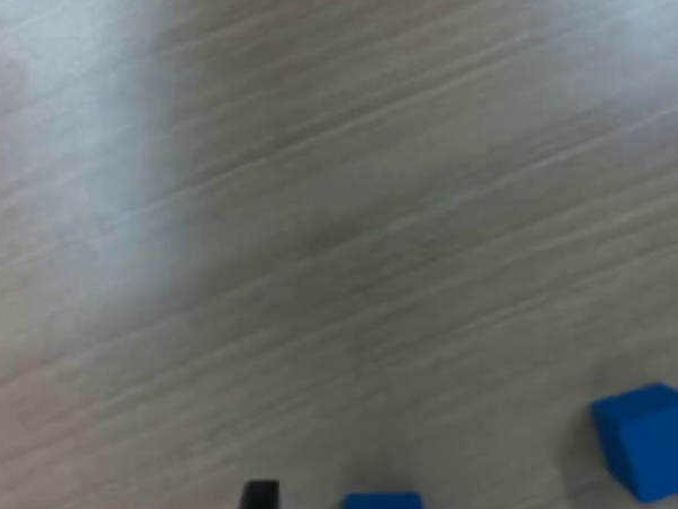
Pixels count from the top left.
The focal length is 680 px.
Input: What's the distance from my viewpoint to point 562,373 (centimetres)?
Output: 23.3 centimeters
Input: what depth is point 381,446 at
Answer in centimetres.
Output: 23.2 centimeters
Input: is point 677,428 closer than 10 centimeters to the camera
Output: no
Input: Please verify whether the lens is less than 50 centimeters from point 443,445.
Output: yes
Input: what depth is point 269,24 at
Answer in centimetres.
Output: 23.1 centimeters
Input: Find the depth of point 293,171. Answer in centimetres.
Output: 23.2 centimeters
